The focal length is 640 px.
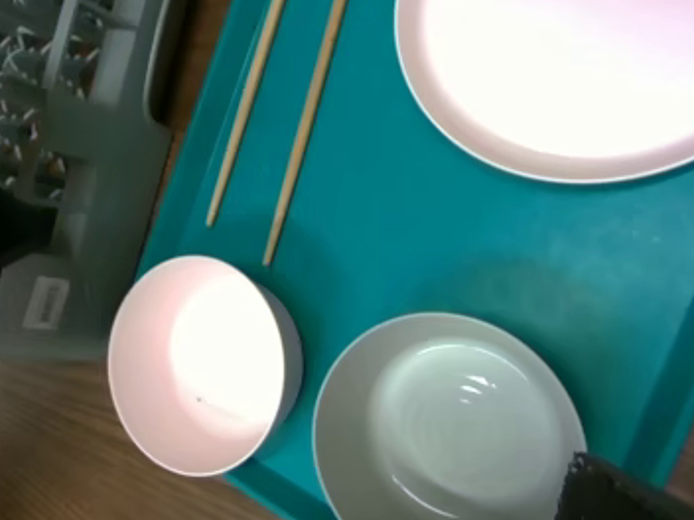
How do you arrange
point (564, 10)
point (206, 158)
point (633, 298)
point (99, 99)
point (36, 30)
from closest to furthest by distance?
point (633, 298) < point (564, 10) < point (99, 99) < point (206, 158) < point (36, 30)

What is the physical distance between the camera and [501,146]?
33.7 cm

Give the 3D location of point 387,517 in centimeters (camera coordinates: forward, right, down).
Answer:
(32.1, 1.8, 12.6)

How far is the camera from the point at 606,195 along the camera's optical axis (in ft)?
1.06

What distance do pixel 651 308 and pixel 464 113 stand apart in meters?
0.13

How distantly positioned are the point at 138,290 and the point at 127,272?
6.8cm

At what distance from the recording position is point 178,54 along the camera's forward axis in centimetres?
42.9

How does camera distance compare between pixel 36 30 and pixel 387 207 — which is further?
pixel 36 30

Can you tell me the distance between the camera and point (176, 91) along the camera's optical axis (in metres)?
0.43

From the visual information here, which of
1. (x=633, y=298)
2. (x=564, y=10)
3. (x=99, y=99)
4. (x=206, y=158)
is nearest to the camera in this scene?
(x=633, y=298)

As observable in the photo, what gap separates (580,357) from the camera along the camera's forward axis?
320mm

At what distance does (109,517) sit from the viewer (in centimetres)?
41.5

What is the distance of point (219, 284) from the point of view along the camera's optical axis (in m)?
0.37

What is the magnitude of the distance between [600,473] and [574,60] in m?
0.28

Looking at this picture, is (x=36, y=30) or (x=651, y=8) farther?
(x=36, y=30)

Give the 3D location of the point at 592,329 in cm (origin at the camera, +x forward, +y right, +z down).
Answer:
(31.9, 11.2, 3.2)

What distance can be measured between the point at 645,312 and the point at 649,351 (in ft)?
0.06

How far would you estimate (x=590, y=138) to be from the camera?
0.33 m

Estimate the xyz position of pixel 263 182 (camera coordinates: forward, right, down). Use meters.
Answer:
(0.393, -0.053, -0.048)

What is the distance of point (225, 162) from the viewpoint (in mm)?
400

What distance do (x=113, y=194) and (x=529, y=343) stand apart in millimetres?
259

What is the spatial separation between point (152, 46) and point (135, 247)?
133 mm

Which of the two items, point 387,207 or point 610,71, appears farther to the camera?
point 387,207
